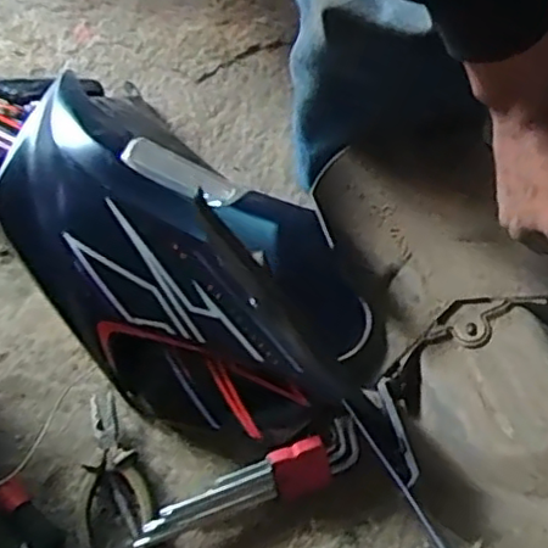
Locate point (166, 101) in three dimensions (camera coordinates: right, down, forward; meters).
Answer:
(-0.135, -0.218, 0.936)

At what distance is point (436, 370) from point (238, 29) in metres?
0.674

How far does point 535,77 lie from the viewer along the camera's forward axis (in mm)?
364

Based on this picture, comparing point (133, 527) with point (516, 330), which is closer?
point (516, 330)

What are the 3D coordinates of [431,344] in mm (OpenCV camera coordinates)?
(107, 48, 494)

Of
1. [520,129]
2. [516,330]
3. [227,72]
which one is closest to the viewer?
[520,129]

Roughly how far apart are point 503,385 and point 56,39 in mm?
790

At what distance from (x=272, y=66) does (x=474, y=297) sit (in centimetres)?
56.8

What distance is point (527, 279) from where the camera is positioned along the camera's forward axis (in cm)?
48.9

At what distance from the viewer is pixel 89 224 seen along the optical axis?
0.694 metres

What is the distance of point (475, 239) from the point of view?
0.522 m

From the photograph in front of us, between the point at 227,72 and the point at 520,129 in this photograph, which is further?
the point at 227,72

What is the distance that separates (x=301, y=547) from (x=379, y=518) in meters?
0.075

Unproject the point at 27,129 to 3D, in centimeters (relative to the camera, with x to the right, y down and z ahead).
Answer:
(-24.7, -14.6, 76.1)

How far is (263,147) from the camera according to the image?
90.1cm

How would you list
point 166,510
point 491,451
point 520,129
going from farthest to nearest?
point 166,510, point 491,451, point 520,129

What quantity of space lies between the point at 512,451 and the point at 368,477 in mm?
289

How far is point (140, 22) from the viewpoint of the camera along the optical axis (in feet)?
3.353

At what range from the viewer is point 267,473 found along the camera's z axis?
677 mm

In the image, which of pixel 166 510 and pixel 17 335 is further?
pixel 17 335

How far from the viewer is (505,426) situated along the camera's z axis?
437mm

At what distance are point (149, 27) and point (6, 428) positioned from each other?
569 millimetres

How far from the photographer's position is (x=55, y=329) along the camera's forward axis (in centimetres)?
78.4
